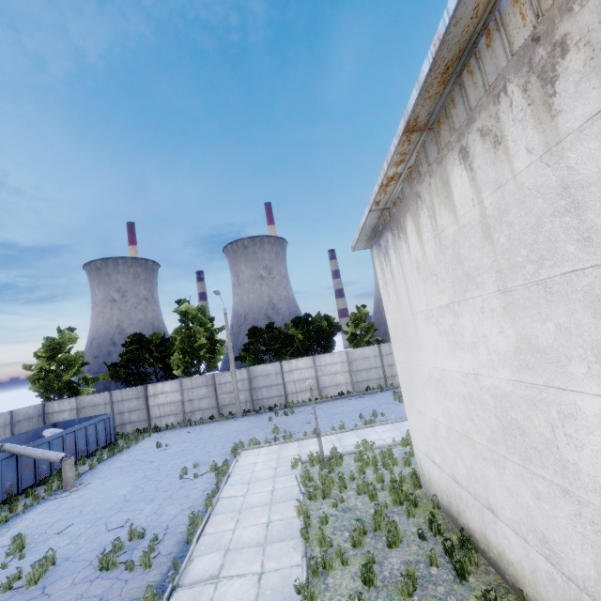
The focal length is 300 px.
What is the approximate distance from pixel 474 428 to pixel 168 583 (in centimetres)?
787

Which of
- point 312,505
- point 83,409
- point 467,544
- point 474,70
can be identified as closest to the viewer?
point 474,70

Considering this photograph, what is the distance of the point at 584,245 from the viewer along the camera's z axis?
3166 millimetres

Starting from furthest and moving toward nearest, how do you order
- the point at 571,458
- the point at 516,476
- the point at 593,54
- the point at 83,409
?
1. the point at 83,409
2. the point at 516,476
3. the point at 571,458
4. the point at 593,54

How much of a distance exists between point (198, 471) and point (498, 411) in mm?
13440

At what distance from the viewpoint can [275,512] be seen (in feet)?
30.9

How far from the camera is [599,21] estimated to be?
2.71 m

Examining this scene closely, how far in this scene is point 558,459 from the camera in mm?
3963

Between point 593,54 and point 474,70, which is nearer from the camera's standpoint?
point 593,54

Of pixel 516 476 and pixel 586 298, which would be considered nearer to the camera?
pixel 586 298

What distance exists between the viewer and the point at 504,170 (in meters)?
4.06

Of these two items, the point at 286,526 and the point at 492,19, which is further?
the point at 286,526

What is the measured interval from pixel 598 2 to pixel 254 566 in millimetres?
10766

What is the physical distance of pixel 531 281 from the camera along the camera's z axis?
3928 millimetres

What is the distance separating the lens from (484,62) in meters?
4.11

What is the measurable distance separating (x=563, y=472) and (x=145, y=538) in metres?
11.0

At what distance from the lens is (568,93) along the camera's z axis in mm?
3074

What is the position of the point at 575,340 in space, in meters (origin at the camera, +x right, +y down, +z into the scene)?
(3.15, 0.46, 3.45)

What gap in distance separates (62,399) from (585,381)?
108ft

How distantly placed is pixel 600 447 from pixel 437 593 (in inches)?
181

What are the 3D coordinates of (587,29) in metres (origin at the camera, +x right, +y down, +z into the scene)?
(2.69, -2.54, 2.81)

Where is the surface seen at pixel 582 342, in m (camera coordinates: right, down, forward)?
(3.16, 0.47, 3.36)

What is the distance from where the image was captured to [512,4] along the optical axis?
3541mm
